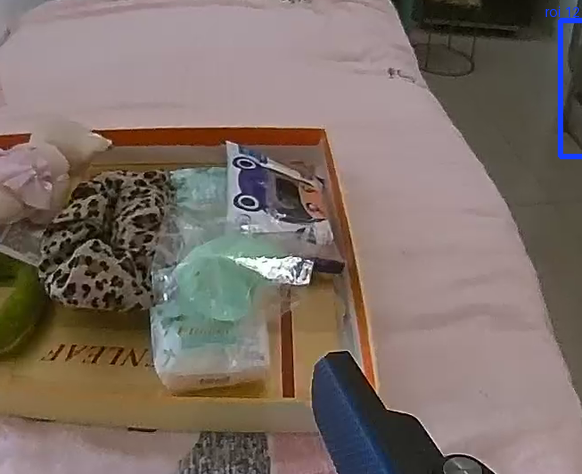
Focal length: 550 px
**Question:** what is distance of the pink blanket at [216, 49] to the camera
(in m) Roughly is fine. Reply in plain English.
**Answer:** About 0.60 m from the camera.

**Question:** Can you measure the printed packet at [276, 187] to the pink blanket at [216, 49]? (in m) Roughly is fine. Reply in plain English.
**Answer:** Roughly 0.32 m in a straight line.

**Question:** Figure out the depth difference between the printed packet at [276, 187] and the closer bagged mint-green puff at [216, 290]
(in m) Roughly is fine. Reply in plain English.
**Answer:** Roughly 0.08 m farther from the camera.

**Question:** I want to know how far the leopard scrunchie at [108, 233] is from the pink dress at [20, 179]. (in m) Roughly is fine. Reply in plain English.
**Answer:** Best guess: 0.06 m.

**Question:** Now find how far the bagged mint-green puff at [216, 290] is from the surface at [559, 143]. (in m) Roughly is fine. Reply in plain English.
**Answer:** Estimated: 1.61 m.

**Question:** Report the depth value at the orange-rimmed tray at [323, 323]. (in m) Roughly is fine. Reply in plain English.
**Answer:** Maybe 0.30 m.

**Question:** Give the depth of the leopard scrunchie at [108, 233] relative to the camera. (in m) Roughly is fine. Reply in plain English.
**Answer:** It's roughly 0.29 m from the lens.

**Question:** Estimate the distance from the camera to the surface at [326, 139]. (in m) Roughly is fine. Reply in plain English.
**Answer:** Roughly 0.39 m from the viewpoint.

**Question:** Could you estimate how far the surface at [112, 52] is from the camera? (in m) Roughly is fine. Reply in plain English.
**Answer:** About 0.58 m from the camera.

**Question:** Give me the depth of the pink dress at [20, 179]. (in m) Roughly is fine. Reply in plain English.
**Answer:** The depth is 0.27 m.

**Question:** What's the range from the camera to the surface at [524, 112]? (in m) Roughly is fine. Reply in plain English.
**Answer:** It's about 1.71 m away.

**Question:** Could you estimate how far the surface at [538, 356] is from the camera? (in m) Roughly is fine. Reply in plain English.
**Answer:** Approximately 0.30 m.

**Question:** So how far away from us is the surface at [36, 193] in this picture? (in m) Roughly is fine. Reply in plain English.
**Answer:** I'd say 0.28 m.

